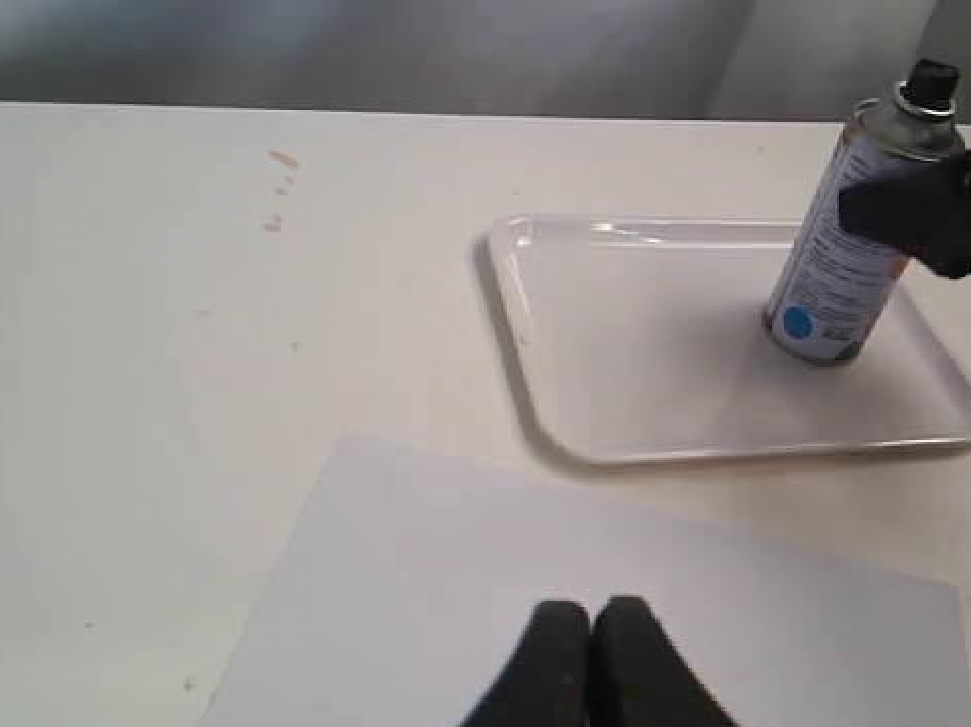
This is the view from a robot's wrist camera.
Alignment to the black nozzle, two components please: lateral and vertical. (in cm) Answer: That's 16.2 cm to the right and 6.4 cm up.
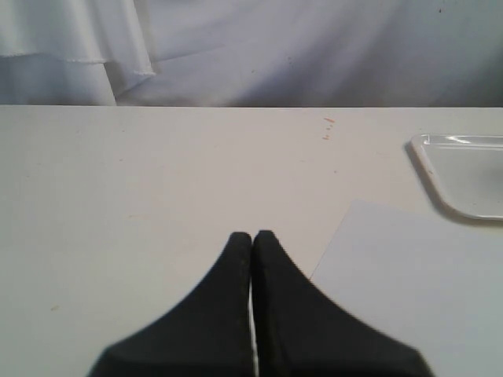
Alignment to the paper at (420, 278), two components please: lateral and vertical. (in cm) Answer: That's 15.1 cm to the right and 14.1 cm down.
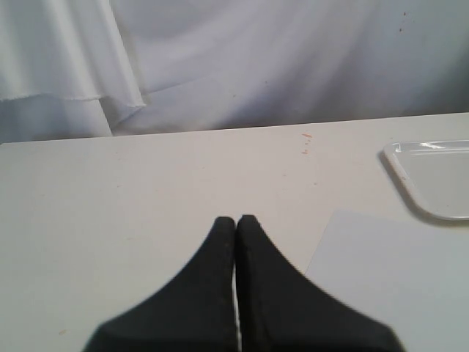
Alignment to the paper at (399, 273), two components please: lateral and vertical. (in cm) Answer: That's 16.1 cm to the right and 15.7 cm down.
